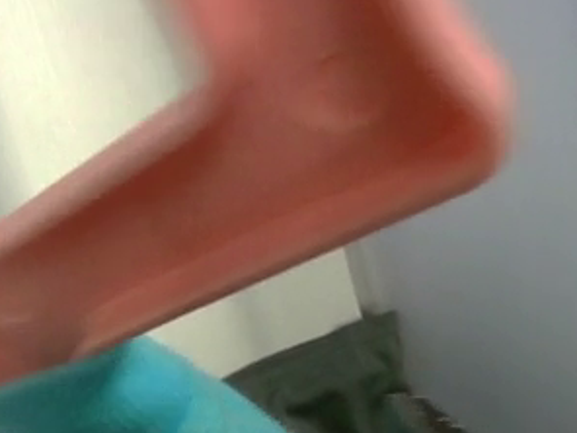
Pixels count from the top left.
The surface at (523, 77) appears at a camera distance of 0.528 meters.
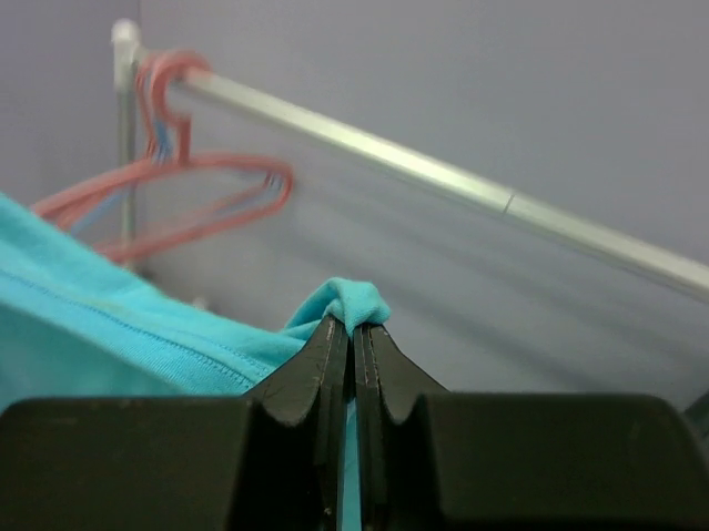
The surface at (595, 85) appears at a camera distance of 0.472 meters.
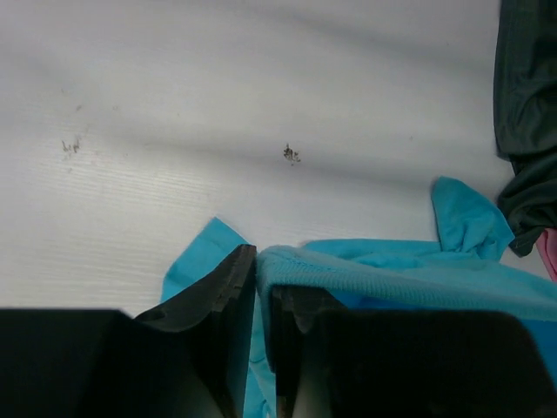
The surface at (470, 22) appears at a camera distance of 0.412 meters.
